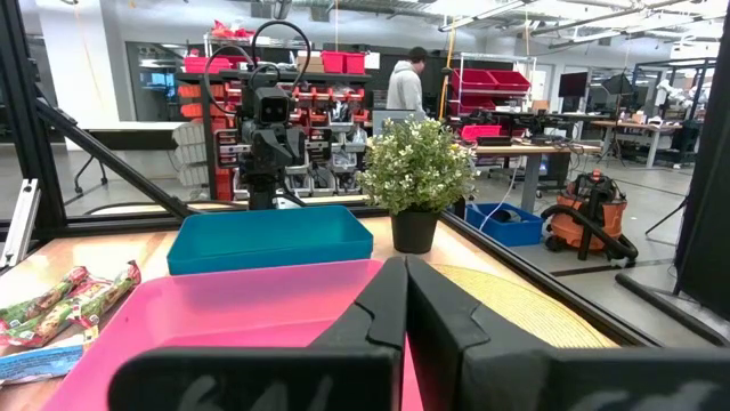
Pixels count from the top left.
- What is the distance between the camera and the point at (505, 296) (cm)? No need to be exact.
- 48 cm.
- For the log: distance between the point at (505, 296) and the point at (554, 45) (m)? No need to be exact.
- 5.41 m.
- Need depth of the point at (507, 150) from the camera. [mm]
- 2587 mm.
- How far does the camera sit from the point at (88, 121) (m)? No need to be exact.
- 4.14 m.
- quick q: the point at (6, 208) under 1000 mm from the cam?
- Nope.
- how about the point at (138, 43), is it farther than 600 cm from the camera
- Nope.
